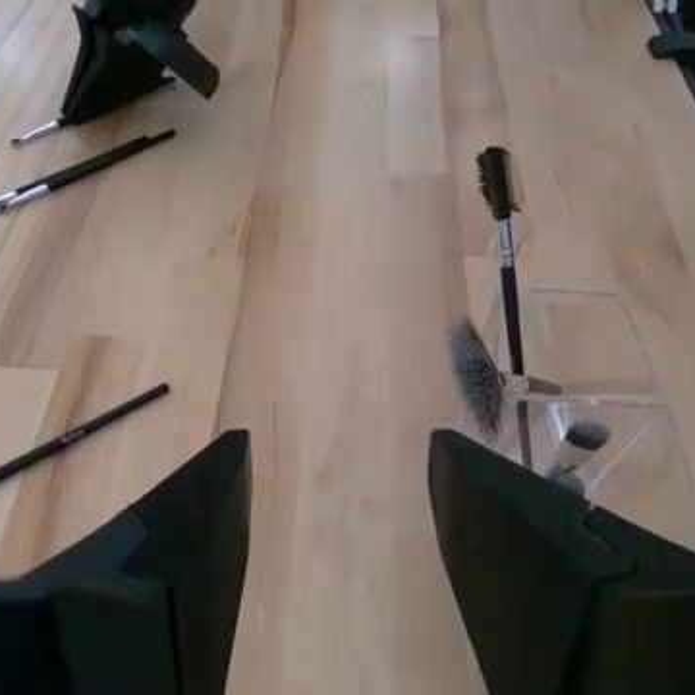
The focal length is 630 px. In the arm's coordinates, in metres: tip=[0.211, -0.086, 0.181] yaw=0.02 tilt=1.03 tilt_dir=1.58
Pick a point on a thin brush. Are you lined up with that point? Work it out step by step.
Thin brush: pixel (495, 157)
Where the gripper would land if lowered vertically: (301, 692)
Error right in the picture ≈ 0.076 m
Error up in the picture ≈ 0.172 m
Picture right, in the arm's axes = (cos(yaw), sin(yaw)) = (cos(0.02), sin(0.02)) = (1.000, 0.020)
Picture up, in the arm's axes = (-sin(yaw), cos(yaw)) = (-0.020, 1.000)
Move = error right × picture right + error up × picture up = 0.076 × (1.000, 0.020) + 0.172 × (-0.020, 1.000) = (0.073, 0.174) m
New position = tip + move = (0.211, -0.086) + (0.073, 0.174) = (0.284, 0.088) m
Length of the move = √(0.073² + 0.174²) = 0.189 m
Lined up (within 0.02 m)? 0.189 ≥ 0.02, so no
